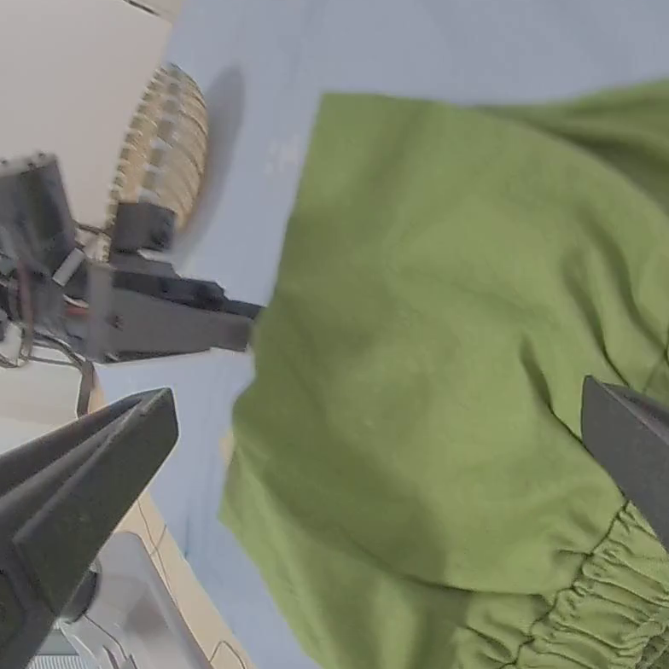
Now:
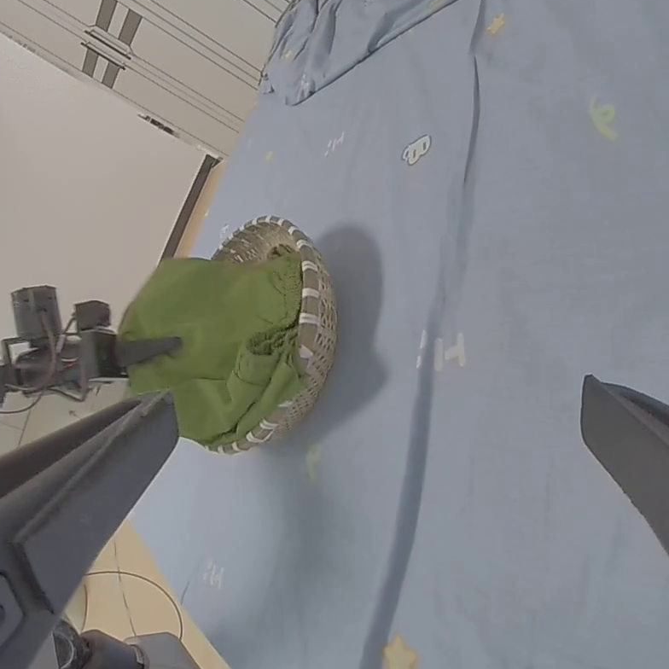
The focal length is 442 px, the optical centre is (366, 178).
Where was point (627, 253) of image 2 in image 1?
[408, 43]
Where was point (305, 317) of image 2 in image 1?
[172, 136]
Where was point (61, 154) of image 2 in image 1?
[34, 40]
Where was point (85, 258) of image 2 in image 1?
[68, 141]
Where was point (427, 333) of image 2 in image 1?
[266, 141]
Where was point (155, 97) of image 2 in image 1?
out of view
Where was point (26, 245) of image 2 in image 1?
[9, 135]
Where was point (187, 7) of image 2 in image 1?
out of view
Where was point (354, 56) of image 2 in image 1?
out of view
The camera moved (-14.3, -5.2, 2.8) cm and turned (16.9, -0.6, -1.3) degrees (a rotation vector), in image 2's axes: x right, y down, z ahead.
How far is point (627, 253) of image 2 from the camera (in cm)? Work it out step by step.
Match in image 1: (408, 43)
Lens distortion: too large to triangulate
Depth by eye ~ 26.7 cm
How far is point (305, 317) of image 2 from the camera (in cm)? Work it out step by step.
Match in image 1: (172, 136)
Lens distortion: too large to triangulate
Depth by eye ~ 41.3 cm
